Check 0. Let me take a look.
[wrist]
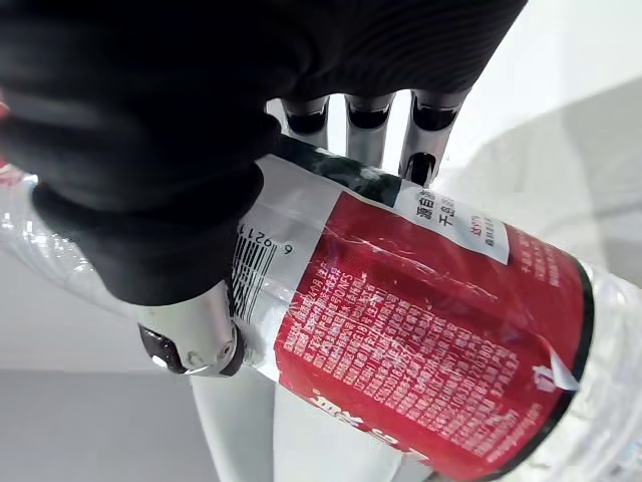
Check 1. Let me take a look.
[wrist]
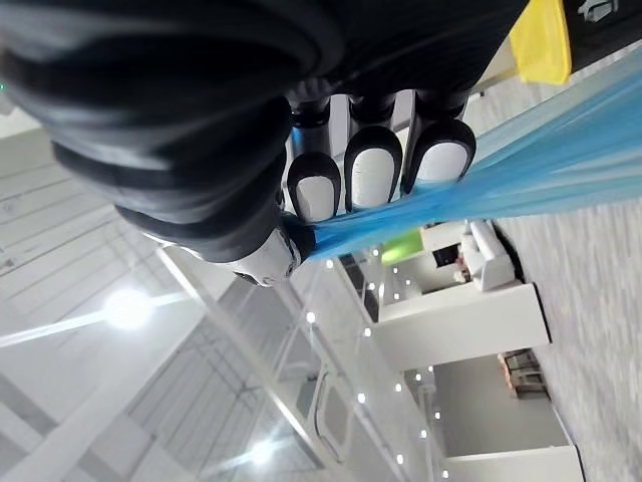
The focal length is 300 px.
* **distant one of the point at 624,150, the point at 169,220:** point at 624,150
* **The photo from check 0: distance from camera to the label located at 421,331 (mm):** 67
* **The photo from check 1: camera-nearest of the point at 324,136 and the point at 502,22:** point at 502,22
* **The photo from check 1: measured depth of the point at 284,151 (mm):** 71
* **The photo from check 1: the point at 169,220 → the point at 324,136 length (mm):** 54
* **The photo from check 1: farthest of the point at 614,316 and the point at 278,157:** point at 614,316
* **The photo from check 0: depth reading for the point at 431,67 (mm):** 63
